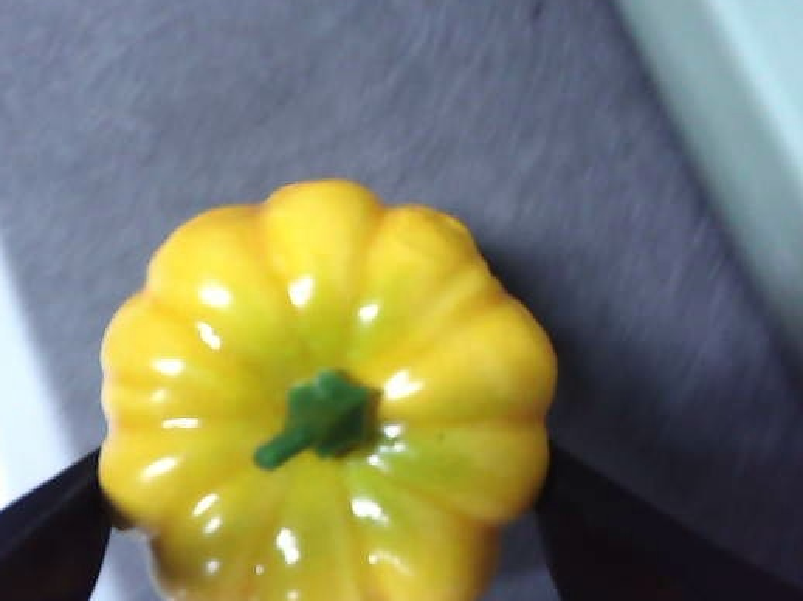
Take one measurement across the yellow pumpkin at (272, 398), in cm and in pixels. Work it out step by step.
Actual size ≈ 6.6 cm
Endpoints: (106, 335), (534, 497)
Apparent size = √((534 - 106)² + (497 - 335)²) = 458 px
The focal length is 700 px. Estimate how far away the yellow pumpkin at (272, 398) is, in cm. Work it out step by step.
Distance = focal length · actual size / apparent size = 700 · 6.6 / 458 = 10.1 cm
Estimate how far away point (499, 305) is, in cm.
10.1
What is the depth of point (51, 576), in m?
0.098
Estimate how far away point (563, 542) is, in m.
0.106
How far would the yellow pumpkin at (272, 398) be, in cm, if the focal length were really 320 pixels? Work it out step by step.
Distance = focal length · actual size / apparent size = 320 · 6.6 / 458 = 4.6 cm
